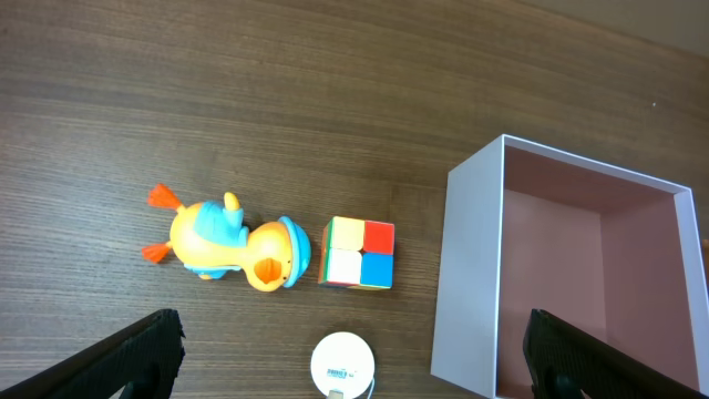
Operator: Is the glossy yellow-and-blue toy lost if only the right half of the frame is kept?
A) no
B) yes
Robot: B)
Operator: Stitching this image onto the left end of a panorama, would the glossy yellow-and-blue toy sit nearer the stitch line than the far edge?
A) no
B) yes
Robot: A)
